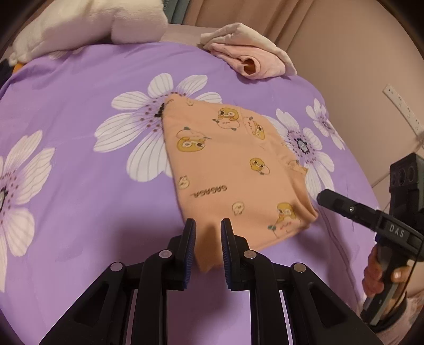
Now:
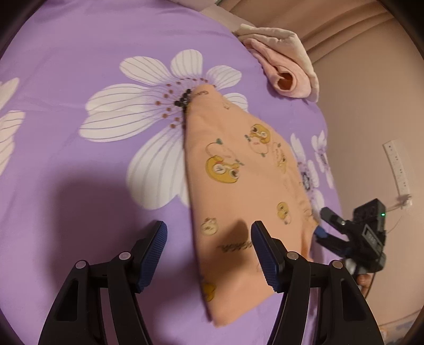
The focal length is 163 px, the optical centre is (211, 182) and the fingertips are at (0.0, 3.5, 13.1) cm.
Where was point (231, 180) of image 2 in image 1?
[197, 149]
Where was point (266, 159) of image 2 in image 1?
[238, 131]
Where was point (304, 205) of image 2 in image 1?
[287, 158]
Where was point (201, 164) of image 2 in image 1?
[174, 145]
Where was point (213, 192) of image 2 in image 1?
[183, 159]
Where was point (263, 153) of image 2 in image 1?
[234, 128]
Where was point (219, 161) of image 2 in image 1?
[186, 139]
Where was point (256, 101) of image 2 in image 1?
[230, 93]
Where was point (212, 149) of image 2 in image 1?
[181, 134]
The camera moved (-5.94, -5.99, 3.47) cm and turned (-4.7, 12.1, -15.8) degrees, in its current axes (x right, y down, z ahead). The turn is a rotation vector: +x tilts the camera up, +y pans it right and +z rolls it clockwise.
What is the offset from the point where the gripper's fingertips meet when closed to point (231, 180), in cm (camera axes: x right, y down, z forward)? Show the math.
Same point in image 1: (197, 149)
Lens distortion: small
Corrected for the turn = (197, 149) rotated by (4.7, -12.1, 15.8) degrees = (173, 126)
Disparity in x = 173 − 231 = -58 px
Pixels from centre = 173 − 211 = -38 px
Depth = (focal length × move right − pixels from centre × move ahead) / disparity = (163 × (-5.94) − (-38) × 3.47) / (-58) = (-968.22 − (-131.86)) / (-58) = -836.36 / (-58) = 14.4 cm
Right of the camera = (x − centre x) × depth / focal length = (231 − 211) × 14.4 / 163 = 1.8 cm
Down from the camera = (y − centre y) × depth / focal length = (180 − 182) × 14.4 / 163 = -0.2 cm
Offset = (right, down, depth) − fingertips = (1.8, -0.2, 14.4) − (0.0, 3.5, 13.1) = (1.8, -3.7, 1.3) cm
Between the fingers? no
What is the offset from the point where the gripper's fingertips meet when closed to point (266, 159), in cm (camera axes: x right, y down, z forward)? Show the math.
Same point in image 1: (238, 131)
Lens distortion: small
Corrected for the turn = (238, 131) rotated by (4.7, -12.1, 15.8) degrees = (219, 122)
Disparity in x = 219 − 266 = -47 px
Pixels from centre = 219 − 211 = 8 px
Depth = (focal length × move right − pixels from centre × move ahead) / disparity = (163 × (-5.94) − 8 × 3.47) / (-47) = (-968.22 − 27.76) / (-47) = -995.98 / (-47) = 21.2 cm
Right of the camera ≈ 7.4 cm
Down from the camera ≈ -3.1 cm
Offset = (right, down, depth) − fingertips = (7.4, -3.1, 21.2) − (0.0, 3.5, 13.1) = (7.4, -6.6, 8.1) cm
Between the fingers? no
